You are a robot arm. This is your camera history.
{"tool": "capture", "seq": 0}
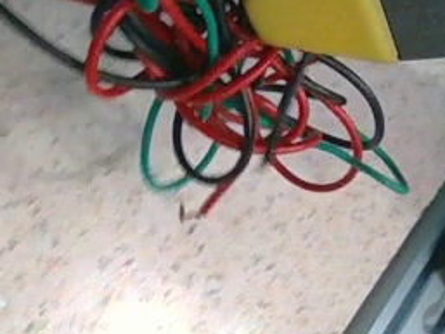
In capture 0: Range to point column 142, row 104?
283 mm

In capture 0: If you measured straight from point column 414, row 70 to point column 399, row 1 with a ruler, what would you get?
264 mm

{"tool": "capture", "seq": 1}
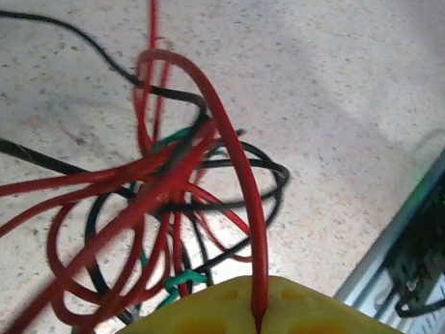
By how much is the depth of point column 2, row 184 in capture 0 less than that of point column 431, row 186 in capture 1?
139 mm

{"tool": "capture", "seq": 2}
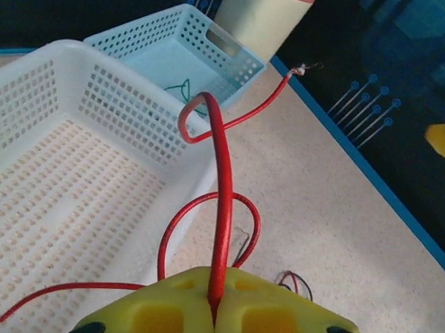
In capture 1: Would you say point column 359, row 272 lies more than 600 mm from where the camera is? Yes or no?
no

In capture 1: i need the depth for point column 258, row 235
71 mm

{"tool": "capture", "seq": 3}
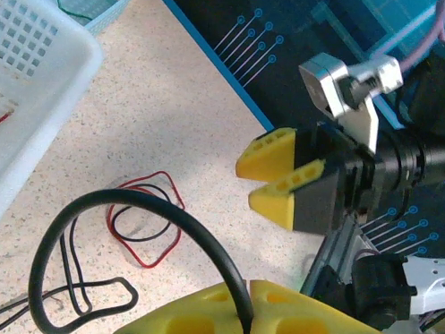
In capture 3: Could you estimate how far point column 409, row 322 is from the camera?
708 mm

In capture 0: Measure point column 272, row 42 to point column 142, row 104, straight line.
114 mm

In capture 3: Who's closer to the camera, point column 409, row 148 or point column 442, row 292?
point column 409, row 148

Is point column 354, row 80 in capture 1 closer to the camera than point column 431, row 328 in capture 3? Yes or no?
yes

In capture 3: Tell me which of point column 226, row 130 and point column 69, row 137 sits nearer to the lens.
point column 69, row 137

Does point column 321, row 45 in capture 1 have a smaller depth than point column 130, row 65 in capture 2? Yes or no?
yes

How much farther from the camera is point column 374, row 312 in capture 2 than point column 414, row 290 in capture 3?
132 mm

